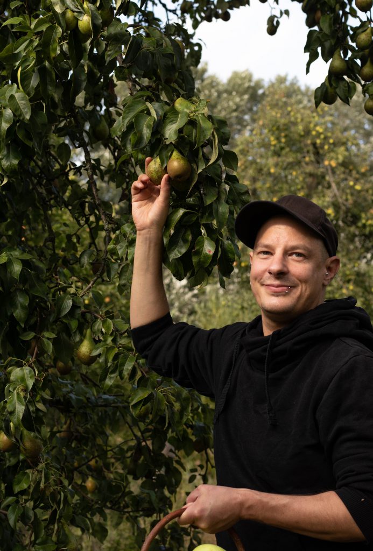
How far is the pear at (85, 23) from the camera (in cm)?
156.0
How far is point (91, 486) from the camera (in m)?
2.844
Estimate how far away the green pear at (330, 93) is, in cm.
226.8
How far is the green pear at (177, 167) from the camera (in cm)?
147.2
